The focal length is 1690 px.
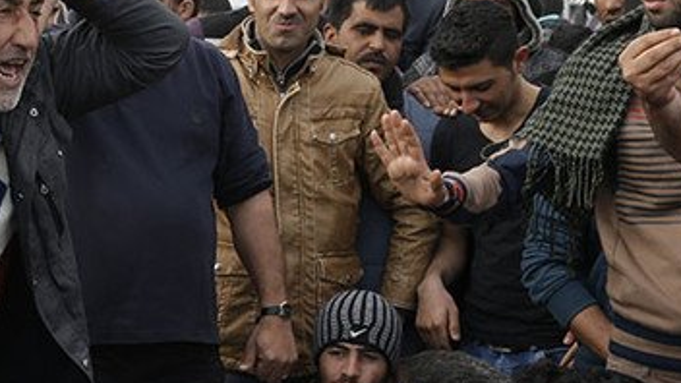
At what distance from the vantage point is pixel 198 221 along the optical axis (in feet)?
16.4

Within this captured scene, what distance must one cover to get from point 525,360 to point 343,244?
74 centimetres

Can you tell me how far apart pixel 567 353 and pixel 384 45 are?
1.40 meters

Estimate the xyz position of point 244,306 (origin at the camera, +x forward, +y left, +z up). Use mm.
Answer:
(5667, 321, -387)

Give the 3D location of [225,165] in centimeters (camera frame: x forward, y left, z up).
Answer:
(519, 35, 8)

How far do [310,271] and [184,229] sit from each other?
87cm

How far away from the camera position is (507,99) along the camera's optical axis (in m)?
5.77

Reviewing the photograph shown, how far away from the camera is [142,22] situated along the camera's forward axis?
4.58 meters

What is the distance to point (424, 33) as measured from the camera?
7.59 meters

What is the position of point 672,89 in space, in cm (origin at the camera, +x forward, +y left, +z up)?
(380, -73, 22)

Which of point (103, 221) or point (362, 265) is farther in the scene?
point (362, 265)

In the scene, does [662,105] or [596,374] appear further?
[596,374]

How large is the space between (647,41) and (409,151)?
1.16 metres

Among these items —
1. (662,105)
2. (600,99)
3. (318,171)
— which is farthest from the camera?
(318,171)

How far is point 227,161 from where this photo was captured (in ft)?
17.0

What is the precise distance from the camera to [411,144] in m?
4.81

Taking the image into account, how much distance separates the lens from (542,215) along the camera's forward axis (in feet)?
17.1

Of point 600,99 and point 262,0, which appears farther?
point 262,0

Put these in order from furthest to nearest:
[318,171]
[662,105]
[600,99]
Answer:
1. [318,171]
2. [600,99]
3. [662,105]

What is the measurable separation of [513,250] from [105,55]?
5.82ft

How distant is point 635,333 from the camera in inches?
188

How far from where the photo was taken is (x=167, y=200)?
4915 millimetres

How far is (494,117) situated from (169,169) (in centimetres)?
135
